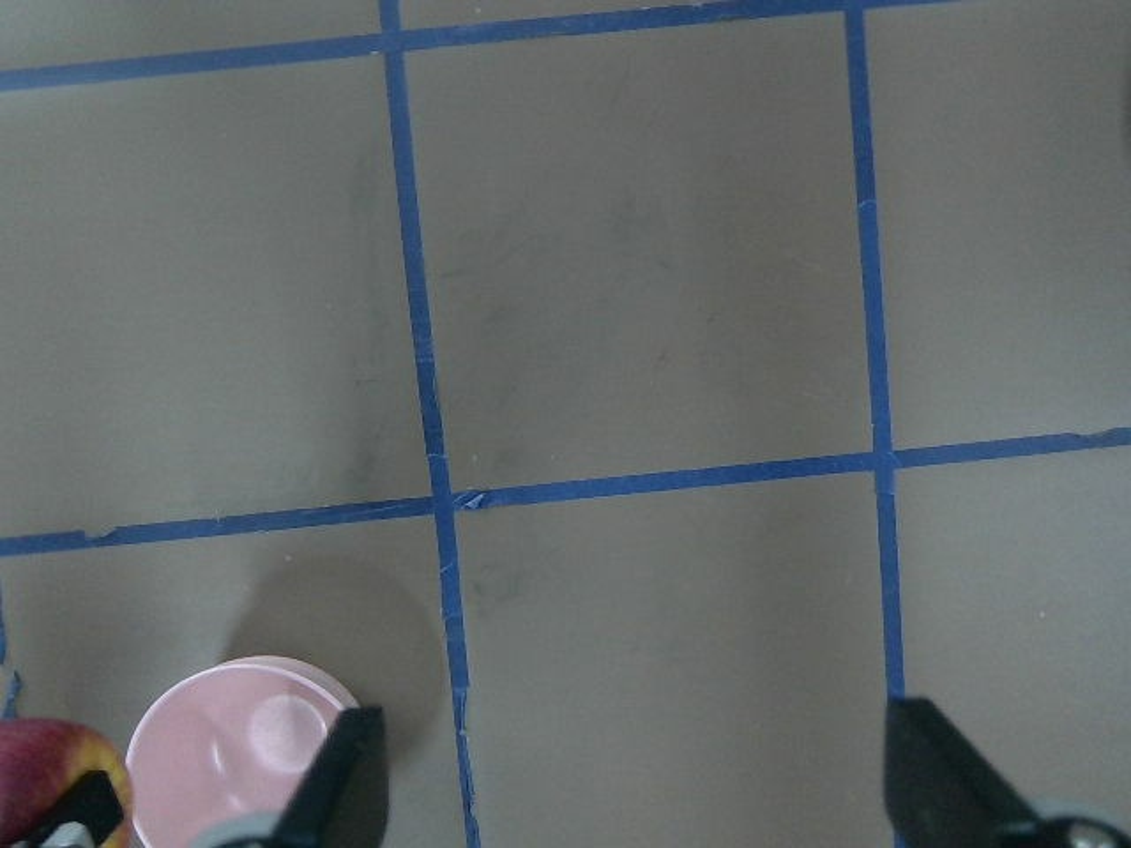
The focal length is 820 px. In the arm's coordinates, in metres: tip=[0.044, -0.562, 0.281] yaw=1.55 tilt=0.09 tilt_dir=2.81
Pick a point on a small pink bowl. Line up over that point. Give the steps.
Small pink bowl: pixel (221, 749)
Where the gripper would land: (583, 526)
Offset right in the picture ≈ -0.200 m
Offset up in the picture ≈ -0.119 m
Picture right, in the arm's axes = (cos(yaw), sin(yaw)) = (cos(1.55), sin(1.55)) = (0.021, 1.000)
Picture up, in the arm's axes = (-sin(yaw), cos(yaw)) = (-1.000, 0.021)
Move = offset right · picture right + offset up · picture up = -0.200 · (0.021, 1.000) + (-0.119) · (-1.000, 0.021) = (0.115, -0.202) m
New position = tip + move = (0.044, -0.562) + (0.115, -0.202) = (0.159, -0.764) m
Length of the move = √(0.115² + (-0.202)²) = 0.232 m
Lined up before the move (within 0.02 m)? 0.232 ≥ 0.02, so no
